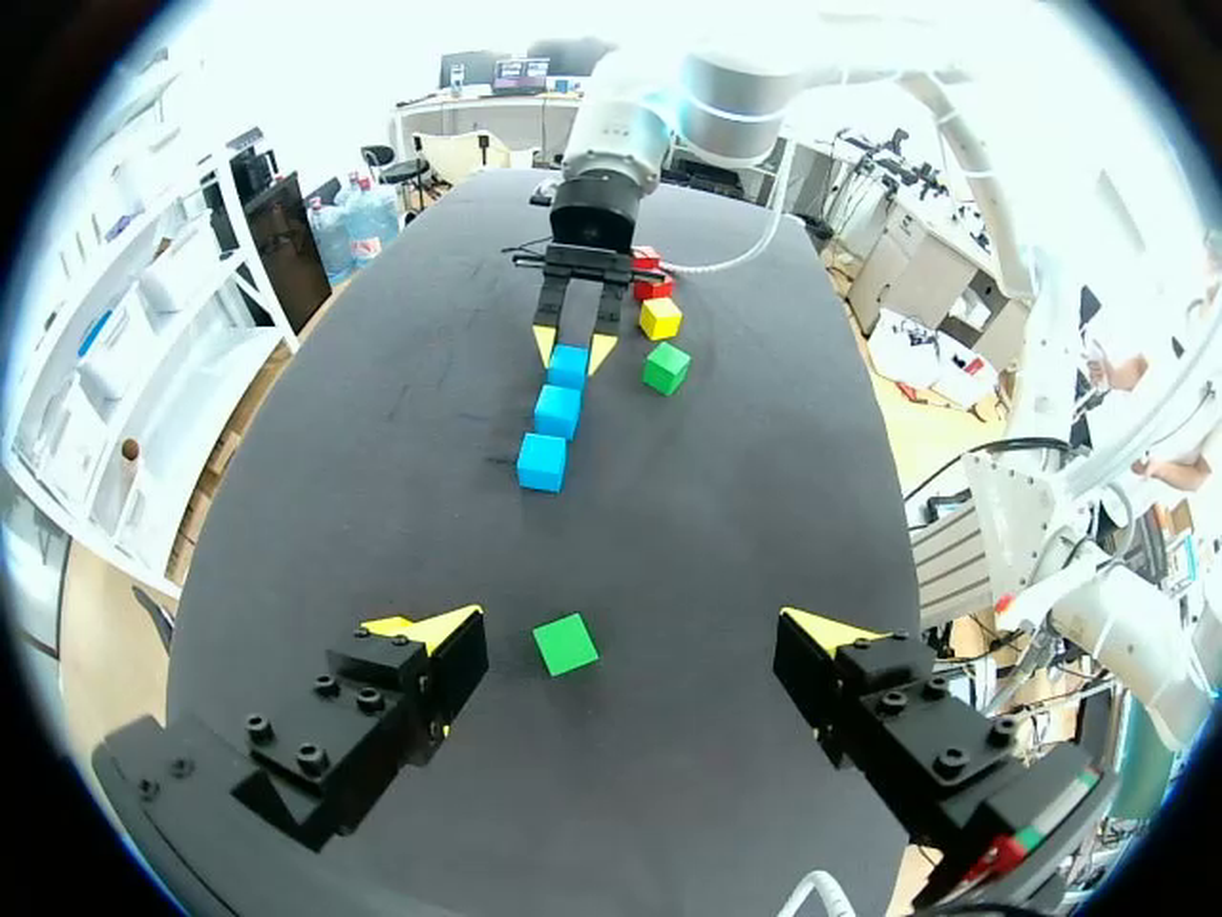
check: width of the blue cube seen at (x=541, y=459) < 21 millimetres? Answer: No
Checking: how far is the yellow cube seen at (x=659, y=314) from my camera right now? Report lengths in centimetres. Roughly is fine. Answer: 38 centimetres
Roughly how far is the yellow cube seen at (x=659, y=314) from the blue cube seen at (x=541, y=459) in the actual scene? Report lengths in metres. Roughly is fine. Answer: 0.20 metres
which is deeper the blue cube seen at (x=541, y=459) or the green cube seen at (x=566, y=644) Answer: The blue cube
